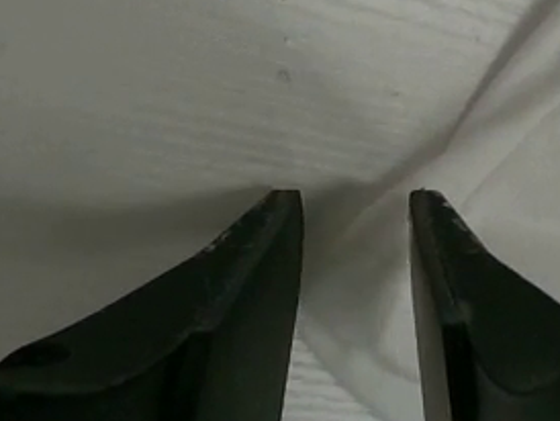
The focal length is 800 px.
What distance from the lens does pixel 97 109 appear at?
0.140 metres

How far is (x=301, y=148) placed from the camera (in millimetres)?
153

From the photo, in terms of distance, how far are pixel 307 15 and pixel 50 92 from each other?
47mm

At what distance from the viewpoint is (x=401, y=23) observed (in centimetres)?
15.2

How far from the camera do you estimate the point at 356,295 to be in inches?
6.52

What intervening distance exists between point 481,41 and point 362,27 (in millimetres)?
27

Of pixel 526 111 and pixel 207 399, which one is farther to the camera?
pixel 526 111

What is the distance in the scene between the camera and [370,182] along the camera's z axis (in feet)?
0.524

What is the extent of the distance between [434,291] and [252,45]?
0.217 ft

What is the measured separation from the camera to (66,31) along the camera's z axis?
13.5 cm

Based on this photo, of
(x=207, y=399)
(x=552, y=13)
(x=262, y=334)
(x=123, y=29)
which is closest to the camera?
(x=207, y=399)

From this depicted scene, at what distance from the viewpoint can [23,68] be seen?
0.135m

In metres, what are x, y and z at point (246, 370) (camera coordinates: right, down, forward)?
(-0.004, 0.020, 0.103)

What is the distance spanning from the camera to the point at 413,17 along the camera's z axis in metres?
0.153

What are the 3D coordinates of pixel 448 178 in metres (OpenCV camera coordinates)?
(0.035, -0.007, 0.165)

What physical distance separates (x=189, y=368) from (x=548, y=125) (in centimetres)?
11.8

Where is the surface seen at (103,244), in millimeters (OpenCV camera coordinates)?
(-31, 6, 147)

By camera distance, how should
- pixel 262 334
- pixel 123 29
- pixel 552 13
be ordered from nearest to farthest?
pixel 262 334 → pixel 123 29 → pixel 552 13

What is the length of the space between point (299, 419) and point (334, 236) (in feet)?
0.129

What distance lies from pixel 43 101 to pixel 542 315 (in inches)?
3.57

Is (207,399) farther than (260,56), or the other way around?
(260,56)

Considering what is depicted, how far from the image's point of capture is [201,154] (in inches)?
5.83

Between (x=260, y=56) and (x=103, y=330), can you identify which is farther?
(x=260, y=56)
